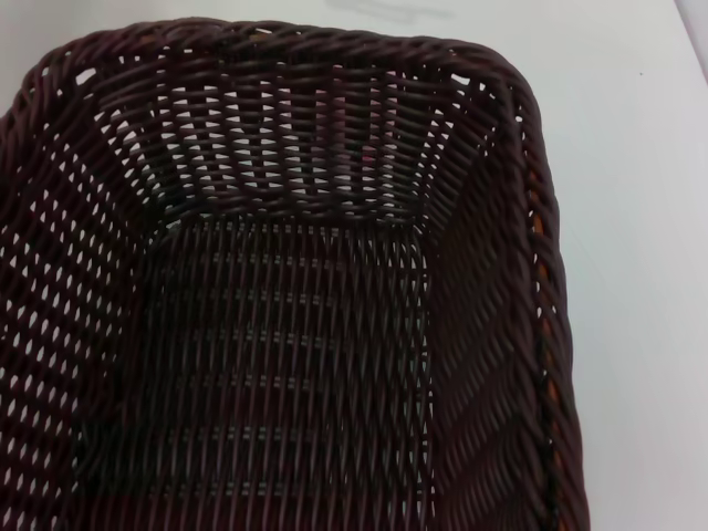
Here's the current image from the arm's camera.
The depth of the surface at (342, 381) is 14.0 inches.
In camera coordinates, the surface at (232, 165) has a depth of 14.4 inches.
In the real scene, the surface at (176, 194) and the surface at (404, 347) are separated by 6.1 inches, point to point.
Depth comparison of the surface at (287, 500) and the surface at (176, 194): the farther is the surface at (176, 194).
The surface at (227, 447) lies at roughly 13.0 inches from the camera.
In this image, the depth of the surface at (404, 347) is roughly 14.6 inches.
